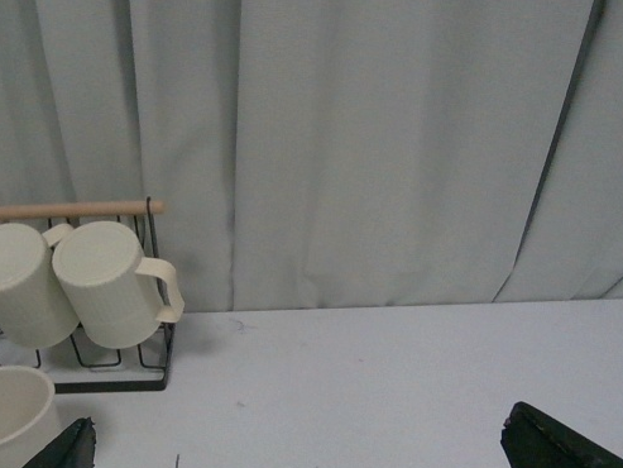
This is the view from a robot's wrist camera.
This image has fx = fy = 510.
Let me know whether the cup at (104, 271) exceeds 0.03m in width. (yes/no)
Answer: yes
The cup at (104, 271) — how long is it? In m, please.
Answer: 0.115
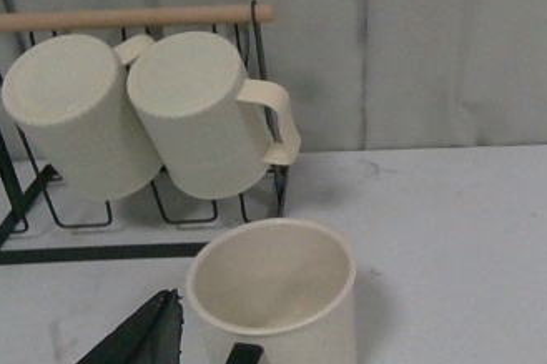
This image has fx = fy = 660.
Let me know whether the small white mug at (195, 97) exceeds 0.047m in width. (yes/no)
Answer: yes
